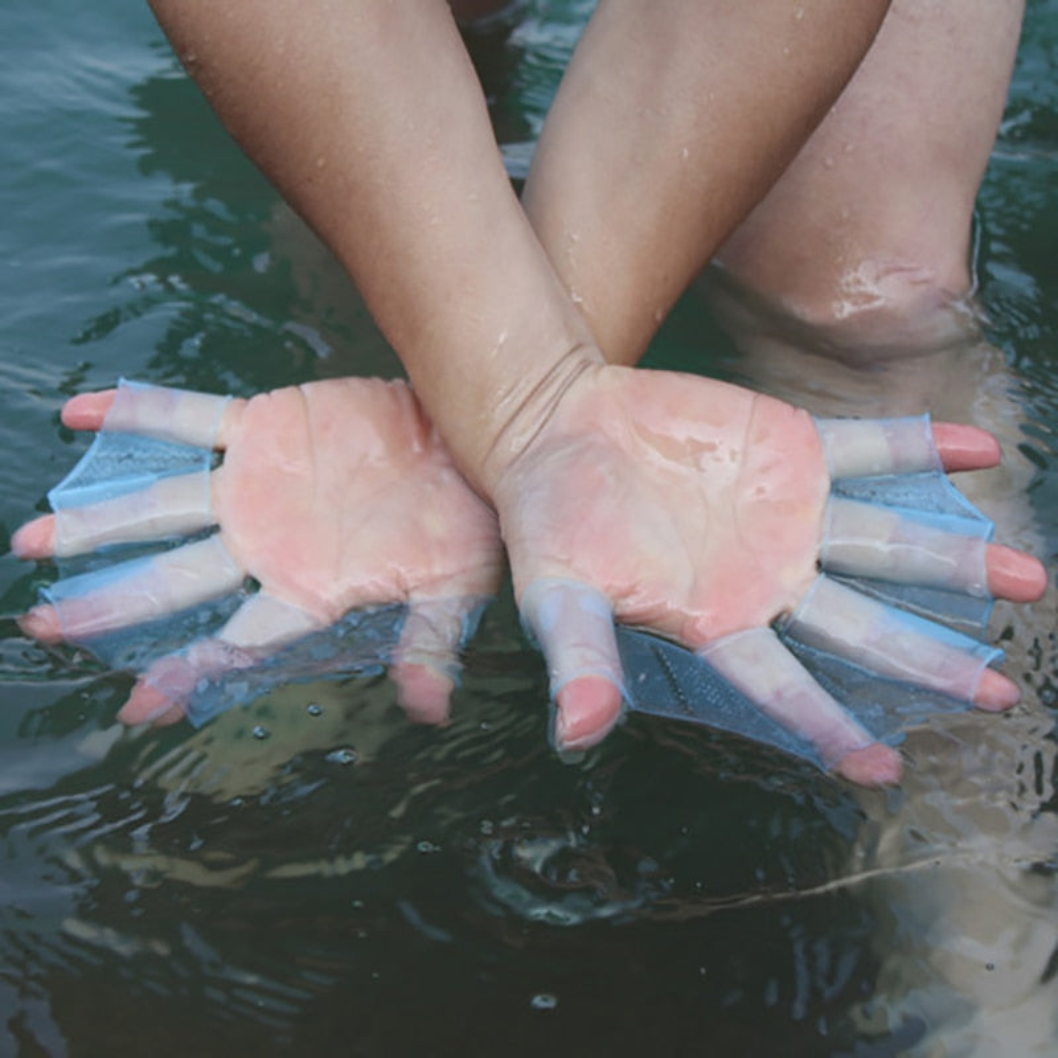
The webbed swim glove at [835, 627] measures 111 millimeters across.
